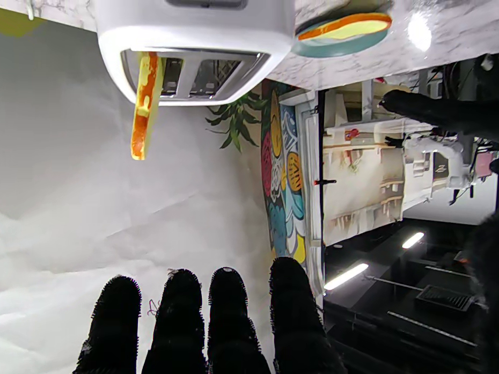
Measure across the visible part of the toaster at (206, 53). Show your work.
Actual size ≈ 12.4 cm
Opposite edges: (101, 53), (287, 53)
Size in the image = 287 - 101 = 186 px
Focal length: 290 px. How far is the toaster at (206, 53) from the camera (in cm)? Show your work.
Depth = focal length × actual size / size in the image = 290 × 12.4 / 186 = 19.3 cm
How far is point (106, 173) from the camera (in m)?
0.709
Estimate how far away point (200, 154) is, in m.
0.924
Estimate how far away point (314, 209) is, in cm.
139.3
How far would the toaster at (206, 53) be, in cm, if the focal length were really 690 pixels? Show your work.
Depth = focal length × actual size / size in the image = 690 × 12.4 / 186 = 46.0 cm
